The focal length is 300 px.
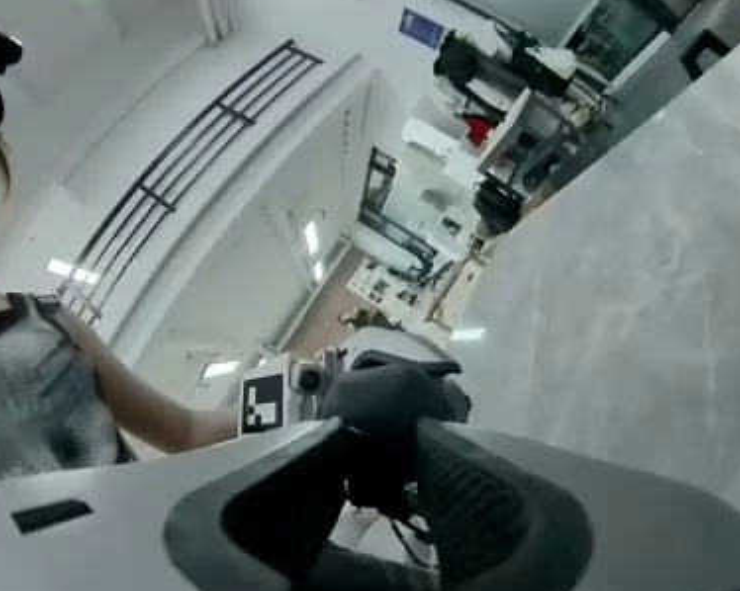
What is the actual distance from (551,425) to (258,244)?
3.959 m

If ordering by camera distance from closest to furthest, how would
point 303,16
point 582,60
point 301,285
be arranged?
1. point 582,60
2. point 303,16
3. point 301,285

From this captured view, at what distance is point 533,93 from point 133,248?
3646 millimetres

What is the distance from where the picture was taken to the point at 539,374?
32.6 cm

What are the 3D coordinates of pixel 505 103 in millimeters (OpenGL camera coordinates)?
(1153, 1642, -2129)

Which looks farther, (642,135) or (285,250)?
(285,250)

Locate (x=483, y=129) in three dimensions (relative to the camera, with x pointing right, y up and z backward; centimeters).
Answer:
(107.9, 158.5, -249.6)

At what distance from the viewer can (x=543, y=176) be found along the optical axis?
251.9cm

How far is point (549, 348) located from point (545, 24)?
123.28 inches

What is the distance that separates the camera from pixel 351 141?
13.864ft

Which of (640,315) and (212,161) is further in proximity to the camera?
(212,161)

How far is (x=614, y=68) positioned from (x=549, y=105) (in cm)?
115.2

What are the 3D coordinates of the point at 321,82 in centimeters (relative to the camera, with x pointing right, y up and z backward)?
(-54.0, 226.4, -273.7)

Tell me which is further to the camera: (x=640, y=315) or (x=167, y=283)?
(x=167, y=283)

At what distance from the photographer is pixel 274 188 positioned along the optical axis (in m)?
2.861

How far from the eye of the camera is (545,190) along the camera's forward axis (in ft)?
6.107

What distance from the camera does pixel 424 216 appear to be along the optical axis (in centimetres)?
501.5

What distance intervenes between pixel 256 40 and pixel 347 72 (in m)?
1.535

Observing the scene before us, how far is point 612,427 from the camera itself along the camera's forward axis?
19.3 centimetres

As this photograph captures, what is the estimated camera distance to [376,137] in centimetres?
397.4

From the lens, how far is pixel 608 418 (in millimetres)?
202

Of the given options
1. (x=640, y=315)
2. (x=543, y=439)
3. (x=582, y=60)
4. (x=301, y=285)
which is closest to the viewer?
(x=640, y=315)

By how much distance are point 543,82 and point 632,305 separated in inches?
101.24
